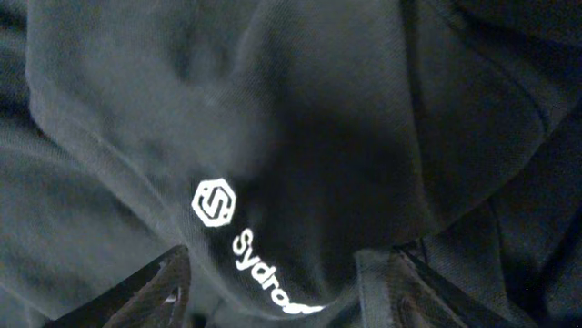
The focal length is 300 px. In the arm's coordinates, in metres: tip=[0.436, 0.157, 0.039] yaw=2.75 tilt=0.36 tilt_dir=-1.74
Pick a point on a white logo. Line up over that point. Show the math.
White logo: at (245, 241)
Going straight down, the gripper lands at: (294, 239)
Offset right in the image ≈ -0.021 m
Offset up in the image ≈ -0.002 m
Image right, in the arm's axes = (cos(yaw), sin(yaw)) = (cos(2.75), sin(2.75)) = (-0.924, 0.382)
Image up, in the arm's axes = (-sin(yaw), cos(yaw)) = (-0.382, -0.924)
Move = offset right × image right + offset up × image up = -0.021 × (-0.924, 0.382) + (-0.002) × (-0.382, -0.924) = (0.020, -0.006) m
Target = tip + move = (0.436, 0.157) + (0.020, -0.006) = (0.456, 0.151) m
Distance to move = √(0.020² + (-0.006)²) = 0.021 m
Already lined up (within 0.02 m)? 0.021 ≥ 0.02, so no
